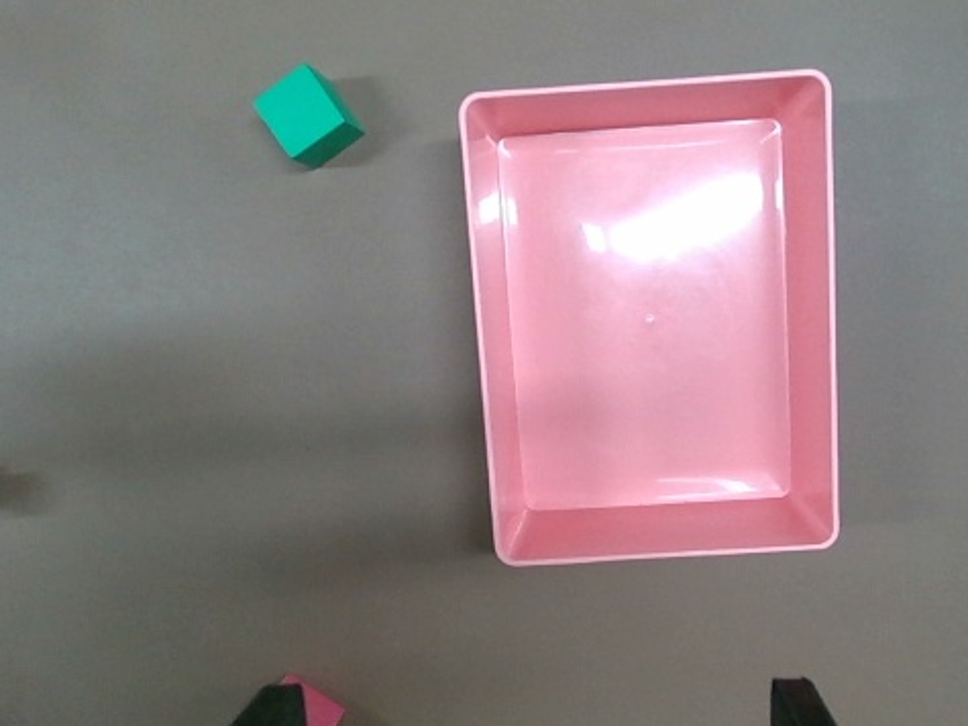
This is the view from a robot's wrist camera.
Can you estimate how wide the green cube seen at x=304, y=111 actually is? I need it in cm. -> 5 cm.
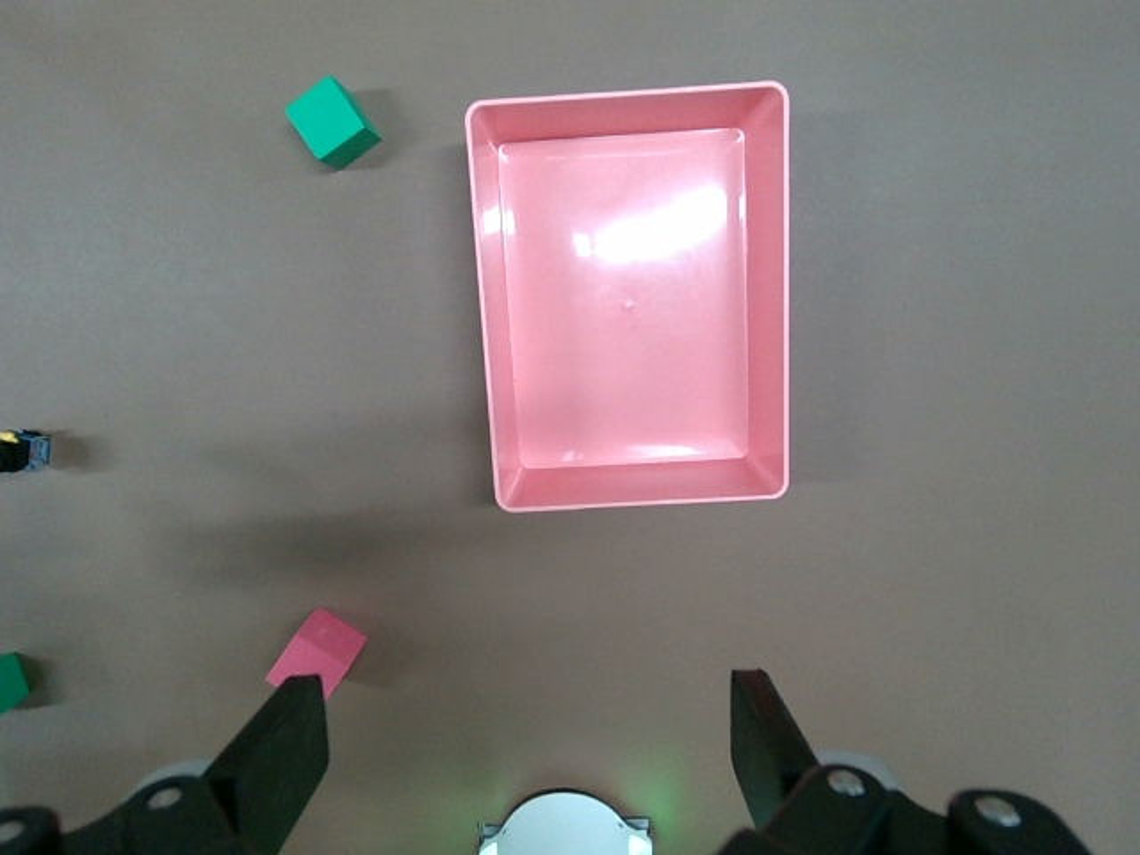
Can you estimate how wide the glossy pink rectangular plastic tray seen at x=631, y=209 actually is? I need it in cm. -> 25 cm.
